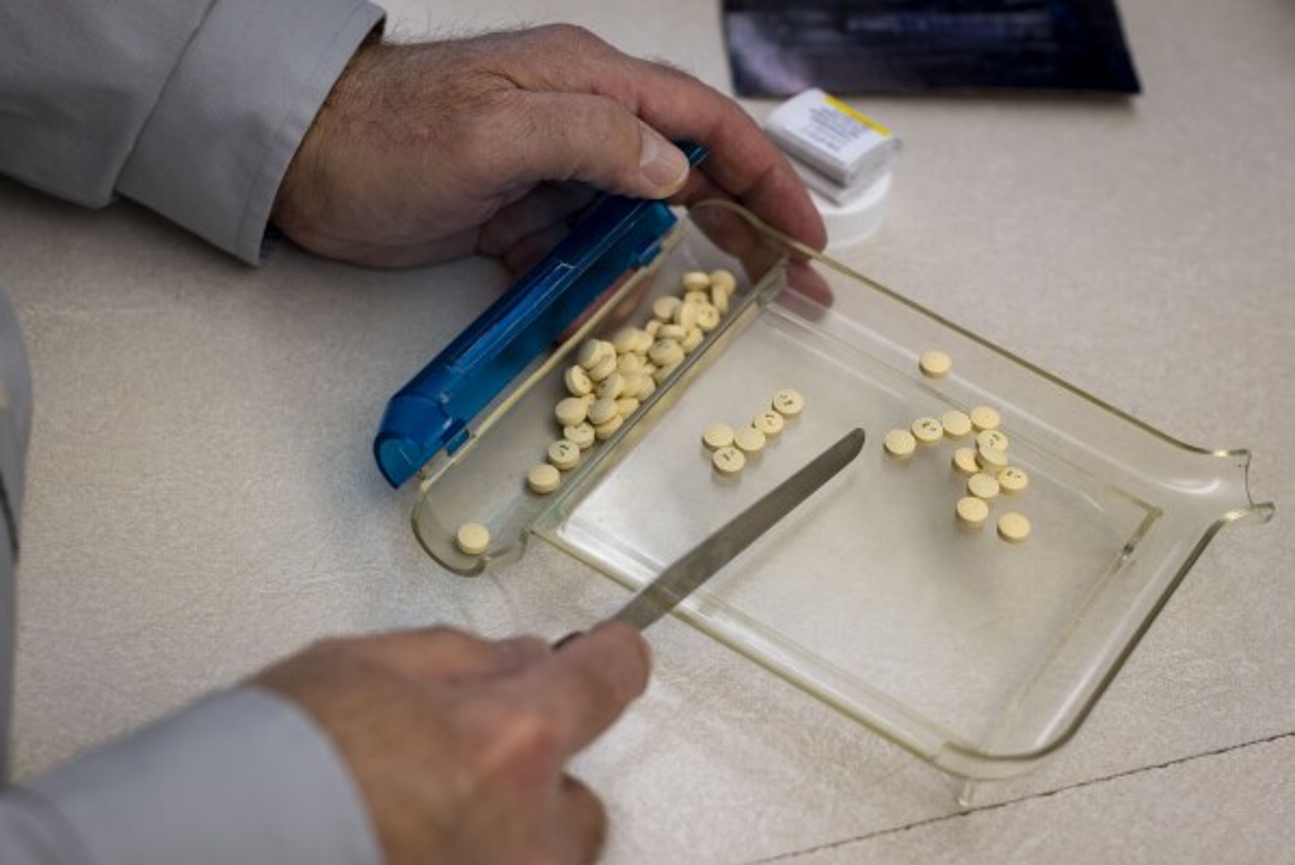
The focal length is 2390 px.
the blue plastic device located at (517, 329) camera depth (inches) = 24.9
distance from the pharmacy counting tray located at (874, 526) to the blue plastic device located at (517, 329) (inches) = 4.2
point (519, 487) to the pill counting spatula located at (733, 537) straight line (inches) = 2.4
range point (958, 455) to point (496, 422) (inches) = 4.9
